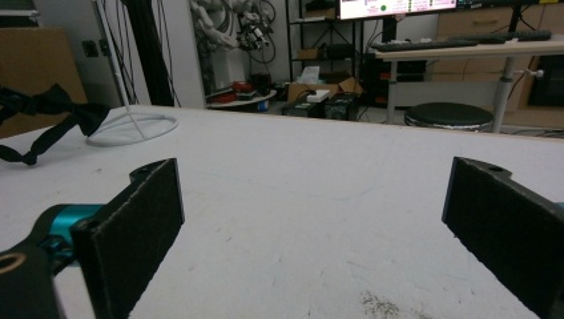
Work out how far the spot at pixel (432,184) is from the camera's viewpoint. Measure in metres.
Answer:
I'd estimate 0.25 metres.
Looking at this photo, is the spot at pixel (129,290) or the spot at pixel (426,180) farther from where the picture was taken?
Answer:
The spot at pixel (426,180) is further away.
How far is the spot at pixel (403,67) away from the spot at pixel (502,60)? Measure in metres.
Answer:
Roughly 0.69 metres in a straight line.
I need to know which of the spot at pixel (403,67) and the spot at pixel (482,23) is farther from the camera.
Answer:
The spot at pixel (403,67) is farther.
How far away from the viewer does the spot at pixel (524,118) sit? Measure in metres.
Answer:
Estimated at 2.08 metres.
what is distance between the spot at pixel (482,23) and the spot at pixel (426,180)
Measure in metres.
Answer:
Straight line: 2.29 metres.
